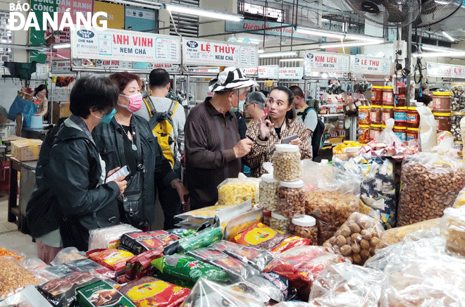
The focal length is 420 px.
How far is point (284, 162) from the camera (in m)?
1.924
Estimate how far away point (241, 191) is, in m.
2.303
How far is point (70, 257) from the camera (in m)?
1.746
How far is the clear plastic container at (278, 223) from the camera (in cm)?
194.2
